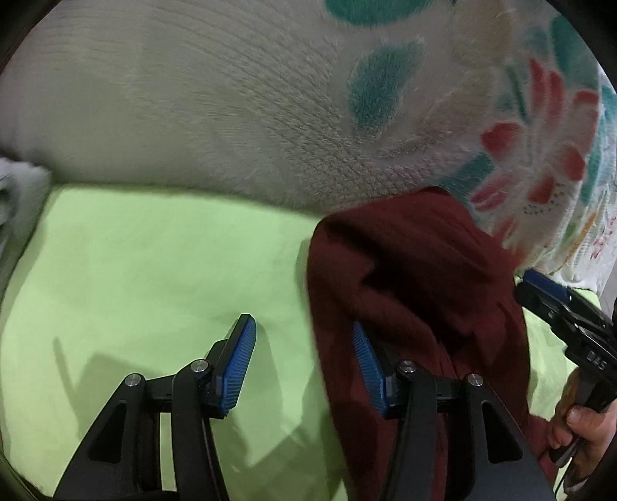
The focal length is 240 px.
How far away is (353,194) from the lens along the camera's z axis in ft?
0.605

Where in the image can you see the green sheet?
[154, 269]

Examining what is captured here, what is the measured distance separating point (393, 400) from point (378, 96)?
160 millimetres

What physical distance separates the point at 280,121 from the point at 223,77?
5.1 cm

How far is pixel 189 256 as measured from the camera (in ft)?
0.474

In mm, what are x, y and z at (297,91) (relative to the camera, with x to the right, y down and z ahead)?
(-5, -104, 121)

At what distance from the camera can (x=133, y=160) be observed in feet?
0.502

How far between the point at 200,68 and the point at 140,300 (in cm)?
15.4

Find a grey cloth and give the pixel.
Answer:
(15,200)

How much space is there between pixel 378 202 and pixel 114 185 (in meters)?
0.214

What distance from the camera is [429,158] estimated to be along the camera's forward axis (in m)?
0.149

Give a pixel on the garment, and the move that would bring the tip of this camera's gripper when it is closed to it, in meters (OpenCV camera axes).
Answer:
(416, 277), offset (0.066, -0.024, 0.000)

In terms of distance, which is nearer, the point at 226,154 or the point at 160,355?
the point at 160,355

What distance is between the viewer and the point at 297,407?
0.122m

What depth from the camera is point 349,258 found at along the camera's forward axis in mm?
139

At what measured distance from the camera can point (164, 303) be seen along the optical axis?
5.05 inches

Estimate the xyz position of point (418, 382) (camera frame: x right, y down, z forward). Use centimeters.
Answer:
(3.9, 4.2, 6.7)

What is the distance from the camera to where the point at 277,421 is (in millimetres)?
115

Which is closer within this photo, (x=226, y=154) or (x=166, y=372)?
(x=166, y=372)

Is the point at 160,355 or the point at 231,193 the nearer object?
the point at 160,355
